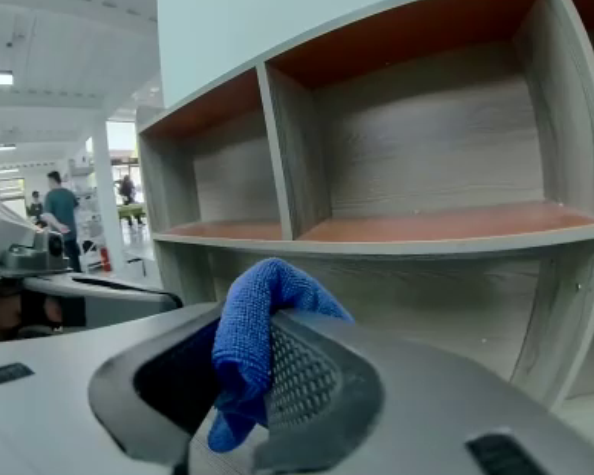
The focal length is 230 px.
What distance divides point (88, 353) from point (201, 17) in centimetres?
61.7

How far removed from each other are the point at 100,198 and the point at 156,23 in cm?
261.0

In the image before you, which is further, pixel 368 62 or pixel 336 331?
pixel 368 62

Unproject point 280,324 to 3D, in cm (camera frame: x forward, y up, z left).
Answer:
(9.3, -3.4, 0.6)

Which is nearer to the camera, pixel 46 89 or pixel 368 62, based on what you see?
pixel 368 62

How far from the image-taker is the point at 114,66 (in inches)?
66.51

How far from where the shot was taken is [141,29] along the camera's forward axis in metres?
1.26

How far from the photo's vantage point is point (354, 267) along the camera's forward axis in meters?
0.38

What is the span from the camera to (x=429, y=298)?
340 mm

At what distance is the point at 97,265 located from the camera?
3.02 m

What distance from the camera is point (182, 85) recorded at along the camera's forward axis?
0.42 m

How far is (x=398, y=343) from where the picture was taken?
0.08 meters

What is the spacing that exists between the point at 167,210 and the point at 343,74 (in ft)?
1.34

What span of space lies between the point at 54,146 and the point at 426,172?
4763 millimetres

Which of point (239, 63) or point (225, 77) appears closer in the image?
point (225, 77)

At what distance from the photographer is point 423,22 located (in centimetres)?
16.3

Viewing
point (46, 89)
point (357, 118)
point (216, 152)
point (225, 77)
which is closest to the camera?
point (225, 77)

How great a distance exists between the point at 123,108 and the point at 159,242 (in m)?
3.70

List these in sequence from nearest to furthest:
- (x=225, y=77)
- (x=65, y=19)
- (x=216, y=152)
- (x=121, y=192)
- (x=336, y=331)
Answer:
1. (x=336, y=331)
2. (x=225, y=77)
3. (x=216, y=152)
4. (x=65, y=19)
5. (x=121, y=192)

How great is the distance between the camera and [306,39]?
178 millimetres

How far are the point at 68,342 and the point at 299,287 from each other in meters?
0.09

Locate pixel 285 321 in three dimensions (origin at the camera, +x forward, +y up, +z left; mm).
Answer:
(95, -34, 4)

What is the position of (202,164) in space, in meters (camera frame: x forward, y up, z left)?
(0.460, 0.156, 0.205)
